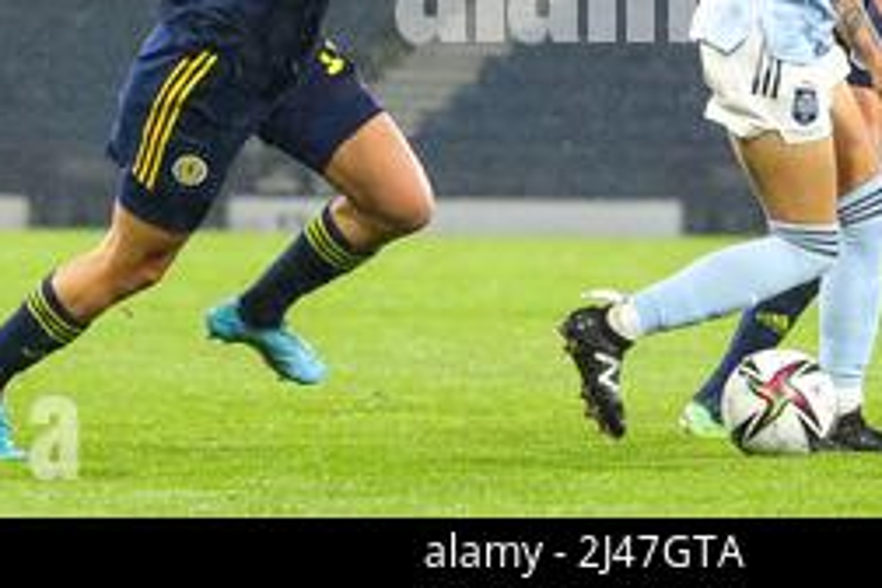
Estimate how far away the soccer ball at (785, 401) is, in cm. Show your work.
Edges: (720, 401), (836, 401)
Actual size ~ 26.9 cm
Apparent size = 836 - 720 = 116 px
Focal length ~ 7000 px
Depth = focal length * actual size / apparent size = 7000 * 26.9 / 116 = 1623.3 cm
